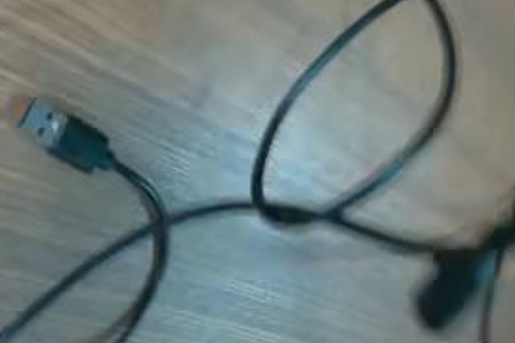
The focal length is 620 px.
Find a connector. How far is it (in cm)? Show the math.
Position in the image: (61, 134)
Edges: (10, 104), (112, 163)
Size in pixels = √((112 - 10)² + (163 - 104)²) = 118 px
True size ≈ 4.1 cm
Distance = focal length × true size / size in pixels = 620 × 4.1 / 118 = 21.5 cm
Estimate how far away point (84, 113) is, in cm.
21.6
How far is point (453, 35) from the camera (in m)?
0.317
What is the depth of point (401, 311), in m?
0.366
